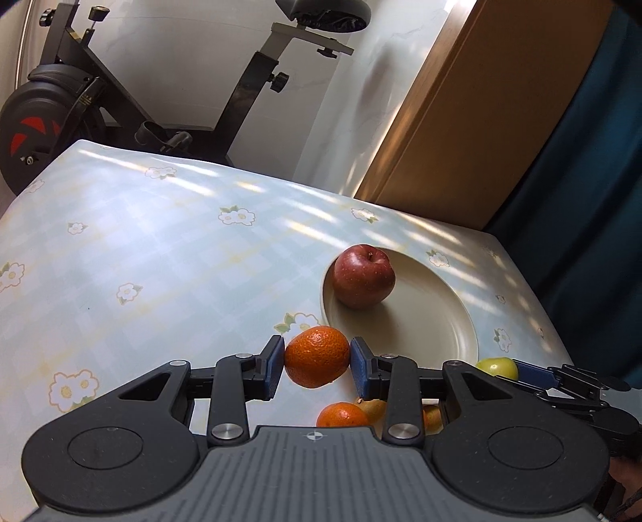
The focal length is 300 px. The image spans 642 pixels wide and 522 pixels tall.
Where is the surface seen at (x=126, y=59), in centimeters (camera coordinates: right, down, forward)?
(-63.0, -70.9, 65.9)

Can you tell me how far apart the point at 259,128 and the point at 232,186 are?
69.8 cm

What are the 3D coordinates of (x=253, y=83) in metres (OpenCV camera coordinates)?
(-0.149, -0.453, 0.611)

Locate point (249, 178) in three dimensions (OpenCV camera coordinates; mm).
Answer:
(-98, -138, 425)

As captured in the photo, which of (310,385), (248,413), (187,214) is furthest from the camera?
(187,214)

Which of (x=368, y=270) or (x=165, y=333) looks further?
(x=368, y=270)

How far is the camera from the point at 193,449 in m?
0.052

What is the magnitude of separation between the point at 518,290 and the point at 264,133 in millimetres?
931

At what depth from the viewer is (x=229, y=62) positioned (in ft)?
2.530

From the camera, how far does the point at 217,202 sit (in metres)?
0.360

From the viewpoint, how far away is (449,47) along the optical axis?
13.23 inches

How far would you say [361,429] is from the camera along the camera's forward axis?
6.2 cm

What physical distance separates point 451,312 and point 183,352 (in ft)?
1.008

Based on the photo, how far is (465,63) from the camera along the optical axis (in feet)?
1.133

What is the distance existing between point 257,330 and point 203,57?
937 mm

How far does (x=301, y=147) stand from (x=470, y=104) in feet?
2.446

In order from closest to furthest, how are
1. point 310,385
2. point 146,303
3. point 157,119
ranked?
1. point 310,385
2. point 146,303
3. point 157,119

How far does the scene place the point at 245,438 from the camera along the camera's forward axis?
0.198 ft

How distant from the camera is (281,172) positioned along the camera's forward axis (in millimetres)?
1118

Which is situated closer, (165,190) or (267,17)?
(165,190)

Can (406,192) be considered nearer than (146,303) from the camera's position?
No

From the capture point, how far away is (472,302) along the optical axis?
1.344 feet

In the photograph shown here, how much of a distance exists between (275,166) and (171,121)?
43.4cm
